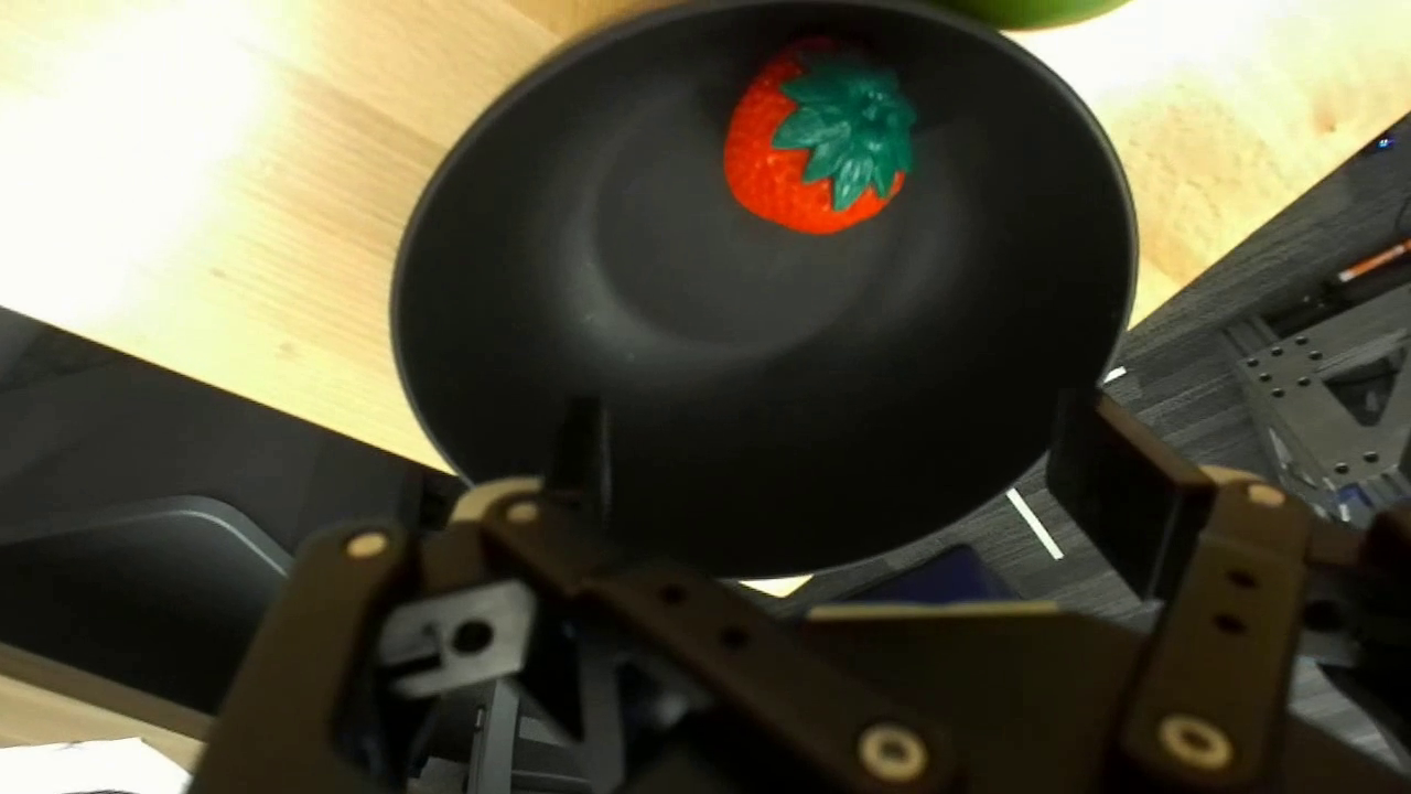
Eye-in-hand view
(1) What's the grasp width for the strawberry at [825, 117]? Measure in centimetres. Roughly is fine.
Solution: About 4 cm.
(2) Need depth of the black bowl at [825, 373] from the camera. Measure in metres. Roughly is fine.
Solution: Maybe 0.26 m.
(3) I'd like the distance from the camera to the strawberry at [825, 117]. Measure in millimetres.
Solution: It's roughly 190 mm from the lens.
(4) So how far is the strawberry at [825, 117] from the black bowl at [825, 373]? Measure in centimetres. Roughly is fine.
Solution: I get 9 cm.
